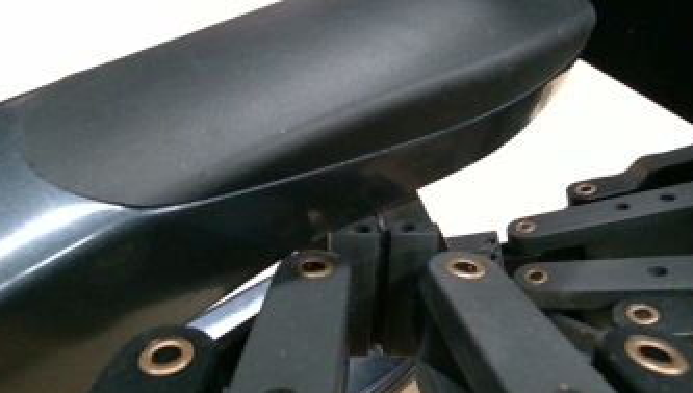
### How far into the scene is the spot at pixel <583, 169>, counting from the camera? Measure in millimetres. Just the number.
254

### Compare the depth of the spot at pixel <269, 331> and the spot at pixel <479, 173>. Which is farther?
spot at pixel <479, 173>

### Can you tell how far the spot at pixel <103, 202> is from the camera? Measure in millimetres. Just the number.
68

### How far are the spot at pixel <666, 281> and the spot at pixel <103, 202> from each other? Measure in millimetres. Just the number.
112

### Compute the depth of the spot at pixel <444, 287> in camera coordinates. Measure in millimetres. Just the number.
70

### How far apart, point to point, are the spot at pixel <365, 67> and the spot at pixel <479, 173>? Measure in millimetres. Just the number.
169

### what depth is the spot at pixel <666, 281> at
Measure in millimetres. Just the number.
99

